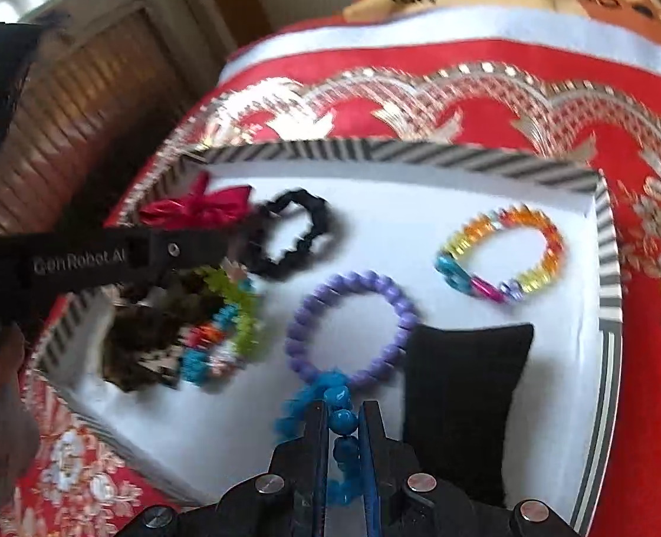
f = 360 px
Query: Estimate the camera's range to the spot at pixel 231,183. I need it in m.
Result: About 0.304 m from the camera.
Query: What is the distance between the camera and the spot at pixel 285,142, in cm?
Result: Roughly 25.4 cm from the viewpoint.
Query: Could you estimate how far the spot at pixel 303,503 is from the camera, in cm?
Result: About 6.9 cm from the camera.
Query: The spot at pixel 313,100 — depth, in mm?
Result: Around 317 mm.
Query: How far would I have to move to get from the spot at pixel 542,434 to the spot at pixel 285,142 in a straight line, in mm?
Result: About 241 mm, straight-line.
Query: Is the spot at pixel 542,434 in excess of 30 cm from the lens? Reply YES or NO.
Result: NO
